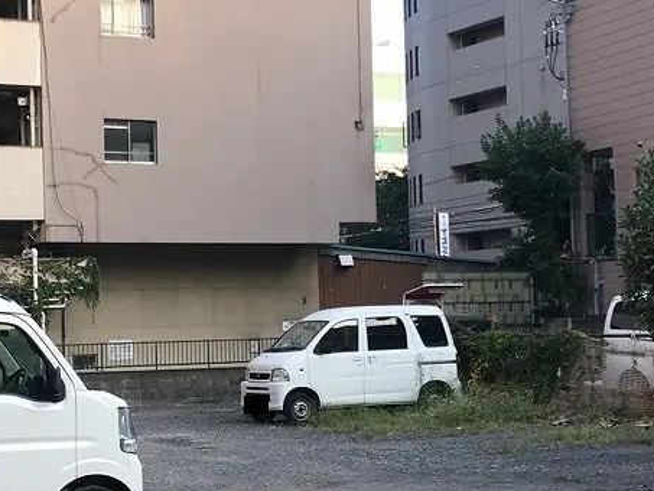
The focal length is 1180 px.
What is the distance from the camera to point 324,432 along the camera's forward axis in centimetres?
1785

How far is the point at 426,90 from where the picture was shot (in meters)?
52.5

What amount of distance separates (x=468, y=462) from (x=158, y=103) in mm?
15735

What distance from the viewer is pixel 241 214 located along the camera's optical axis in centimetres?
2825

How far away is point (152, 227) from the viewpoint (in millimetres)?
27200

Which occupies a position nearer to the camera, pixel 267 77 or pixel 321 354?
pixel 321 354

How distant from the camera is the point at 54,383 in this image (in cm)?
771

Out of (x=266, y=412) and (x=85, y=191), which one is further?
(x=85, y=191)

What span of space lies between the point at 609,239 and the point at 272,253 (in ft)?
29.7

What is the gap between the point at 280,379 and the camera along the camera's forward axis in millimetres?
19228

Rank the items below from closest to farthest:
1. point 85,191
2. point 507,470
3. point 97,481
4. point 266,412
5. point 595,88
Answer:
point 97,481 → point 507,470 → point 266,412 → point 85,191 → point 595,88

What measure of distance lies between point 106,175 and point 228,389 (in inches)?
222

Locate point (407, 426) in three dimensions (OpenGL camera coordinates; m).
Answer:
(1.19, -2.72, -17.90)

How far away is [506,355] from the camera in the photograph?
21448mm

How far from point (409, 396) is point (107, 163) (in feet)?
33.2

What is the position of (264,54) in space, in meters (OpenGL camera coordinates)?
(-1.53, 4.65, -28.86)

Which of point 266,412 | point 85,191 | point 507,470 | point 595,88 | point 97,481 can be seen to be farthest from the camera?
point 595,88

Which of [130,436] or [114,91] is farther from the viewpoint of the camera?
[114,91]

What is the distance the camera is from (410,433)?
17.3 metres

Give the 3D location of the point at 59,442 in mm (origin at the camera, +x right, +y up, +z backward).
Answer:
(-1770, -1309, -7667)

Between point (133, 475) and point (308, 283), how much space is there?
74.7 feet

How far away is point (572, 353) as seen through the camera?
67.4 ft

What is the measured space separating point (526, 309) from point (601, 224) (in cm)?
302
